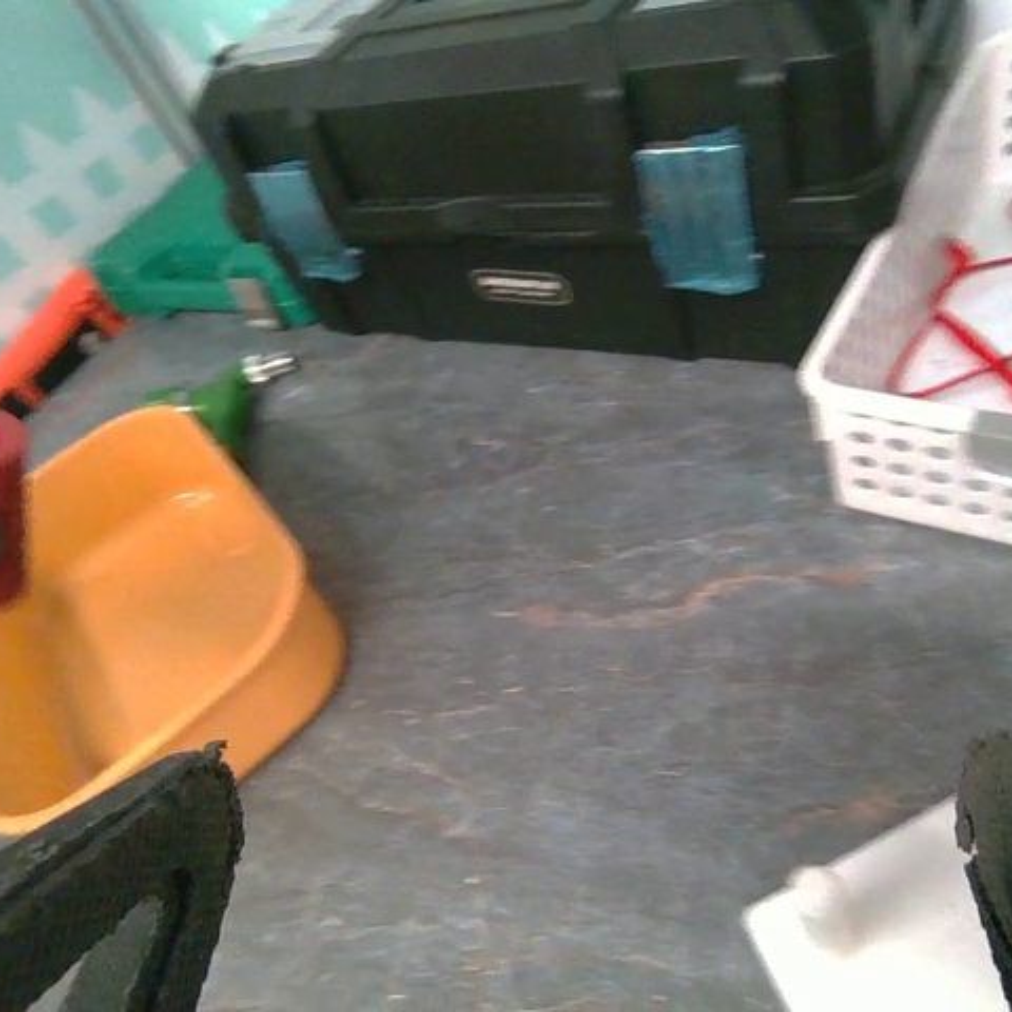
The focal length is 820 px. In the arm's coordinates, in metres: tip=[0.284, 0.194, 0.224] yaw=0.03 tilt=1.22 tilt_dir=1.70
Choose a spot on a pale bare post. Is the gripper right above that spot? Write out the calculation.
Pale bare post: at (827, 897)
Where the gripper would land: below the picture
Gap right in the picture ≈ 0.029 m
Gap up in the picture ≈ 0.027 m
Picture right, in the arm's axes = (cos(yaw), sin(yaw)) = (cos(0.03), sin(0.03)) = (1.000, 0.030)
Picture up, in the arm's axes = (-sin(yaw), cos(yaw)) = (-0.030, 1.000)
Move = gap right × picture right + gap up × picture up = 0.029 × (1.000, 0.030) + 0.027 × (-0.030, 1.000) = (0.028, 0.028) m
New position = tip + move = (0.284, 0.194) + (0.028, 0.028) = (0.312, 0.222) m
Length of the move = √(0.028² + 0.028²) = 0.040 m
Lined up (within 0.02 m)? 0.040 ≥ 0.02, so no
